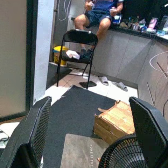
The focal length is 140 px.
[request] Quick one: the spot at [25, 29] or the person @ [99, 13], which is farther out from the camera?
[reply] the person @ [99, 13]
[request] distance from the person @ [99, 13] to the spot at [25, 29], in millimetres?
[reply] 1197 mm
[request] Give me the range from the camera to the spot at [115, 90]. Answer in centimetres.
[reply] 190.3 cm
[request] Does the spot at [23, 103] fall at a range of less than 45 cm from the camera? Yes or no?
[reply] no
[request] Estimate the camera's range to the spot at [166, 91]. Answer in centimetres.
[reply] 102.0 cm
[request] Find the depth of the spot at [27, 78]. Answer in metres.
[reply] 1.012 m
